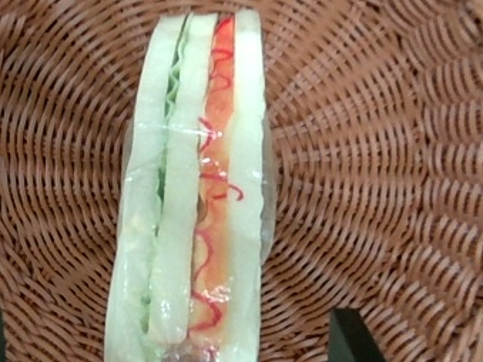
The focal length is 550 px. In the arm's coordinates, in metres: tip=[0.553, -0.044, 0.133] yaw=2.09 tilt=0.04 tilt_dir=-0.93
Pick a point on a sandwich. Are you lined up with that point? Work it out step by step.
Sandwich: at (188, 203)
Spot straight below the gripper: (173, 303)
Error right in the image ~ 0.003 m
Error up in the image ~ 0.026 m
Image right, in the arm's axes = (cos(yaw), sin(yaw)) = (cos(2.09), sin(2.09)) = (-0.496, 0.868)
Image up, in the arm's axes = (-sin(yaw), cos(yaw)) = (-0.868, -0.496)
Move = error right * image right + error up * image up = 0.003 * (-0.496, 0.868) + 0.026 * (-0.868, -0.496) = (-0.024, -0.010) m
Goal = tip + move = (0.553, -0.044) + (-0.024, -0.010) = (0.529, -0.054) m
Distance to move = sqrt((-0.024)**2 + (-0.010)**2) = 0.026 m
Lined up (within 0.02 m)? 0.026 >= 0.02, so no
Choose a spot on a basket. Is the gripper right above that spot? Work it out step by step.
Basket: at (422, 77)
Spot straight below the gripper: (173, 303)
Error right in the image ~ 0.109 m
Error up in the image ~ 0.063 m
Image right, in the arm's axes = (cos(yaw), sin(yaw)) = (cos(2.09), sin(2.09)) = (-0.496, 0.868)
Image up, in the arm's axes = (-sin(yaw), cos(yaw)) = (-0.868, -0.496)
Move = error right * image right + error up * image up = 0.109 * (-0.496, 0.868) + 0.063 * (-0.868, -0.496) = (-0.109, 0.063) m
Goal = tip + move = (0.553, -0.044) + (-0.109, 0.063) = (0.444, 0.019) m
Distance to move = sqrt((-0.109)**2 + 0.063**2) = 0.126 m
Lined up (within 0.02 m)? 0.126 >= 0.02, so no
